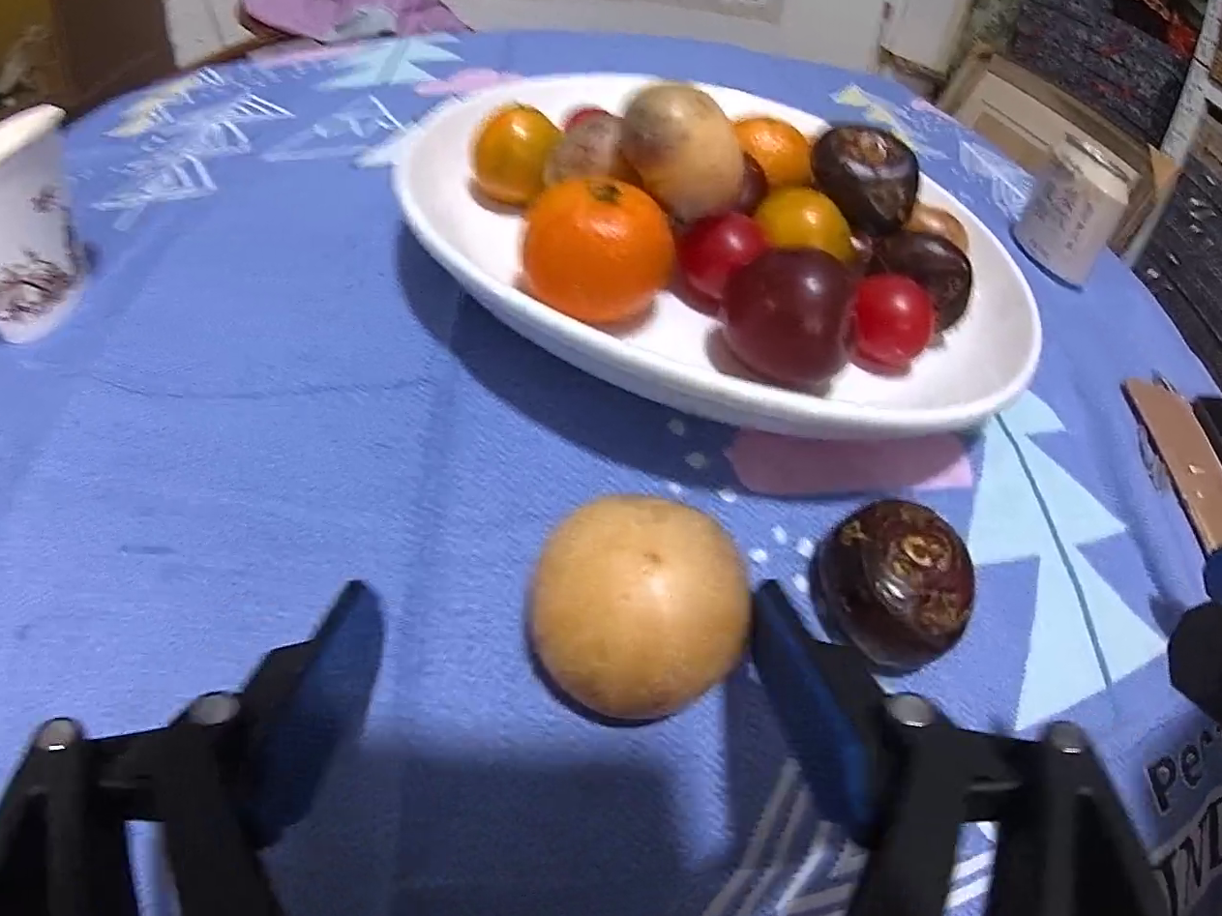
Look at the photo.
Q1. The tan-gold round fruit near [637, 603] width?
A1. 4.2 centimetres

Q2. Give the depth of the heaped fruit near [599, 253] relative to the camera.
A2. 15.3 centimetres

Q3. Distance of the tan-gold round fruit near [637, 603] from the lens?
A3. 9.8 centimetres

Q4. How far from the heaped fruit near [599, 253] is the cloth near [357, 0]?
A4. 98.3 centimetres

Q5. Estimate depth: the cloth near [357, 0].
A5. 75.9 centimetres

